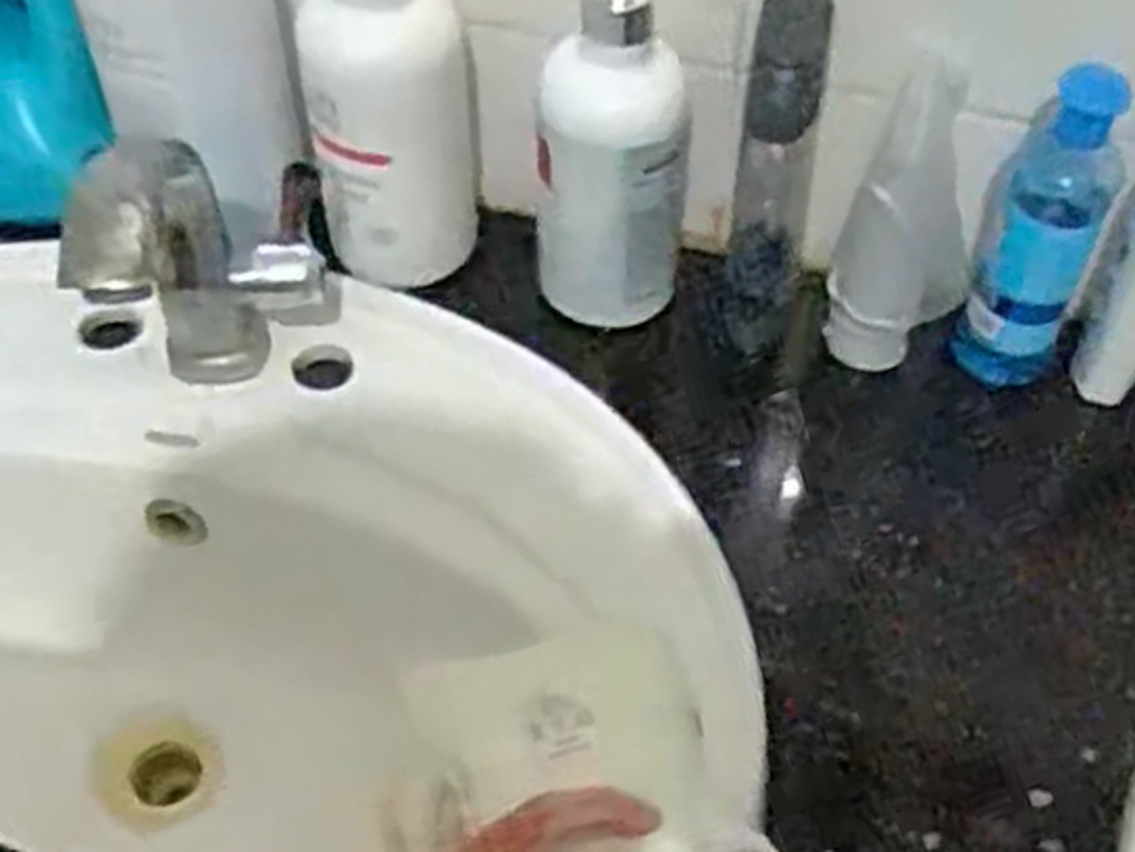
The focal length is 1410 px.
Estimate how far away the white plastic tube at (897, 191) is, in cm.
64.4
